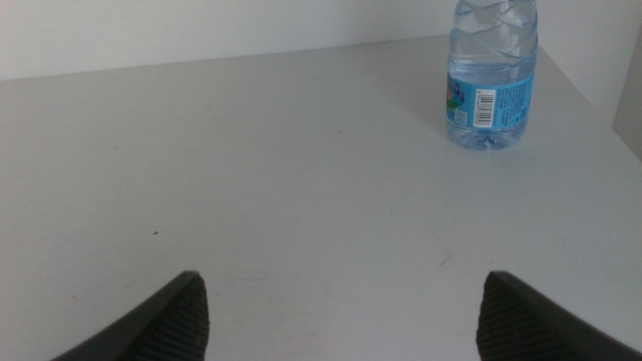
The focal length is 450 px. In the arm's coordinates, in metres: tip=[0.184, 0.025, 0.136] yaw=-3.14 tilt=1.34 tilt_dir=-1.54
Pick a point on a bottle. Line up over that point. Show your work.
Bottle: pixel (494, 34)
Going straight down, the gripper lands: below the picture
Error right in the picture ≈ 0.115 m
Error up in the picture ≈ 0.249 m
Picture right, in the arm's axes = (cos(yaw), sin(yaw)) = (cos(-3.14), sin(-3.14)) = (-1.000, -0.002)
Picture up, in the arm's axes = (-sin(yaw), cos(yaw)) = (0.002, -1.000)
Move = error right * picture right + error up * picture up = 0.115 * (-1.000, -0.002) + 0.249 * (0.002, -1.000) = (-0.115, -0.249) m
New position = tip + move = (0.184, 0.025) + (-0.115, -0.249) = (0.069, -0.224) m
Length of the move = sqrt((-0.115)^2 + (-0.249)^2) = 0.274 m
Already lined up (within 0.02 m)? 0.274 >= 0.02, so no
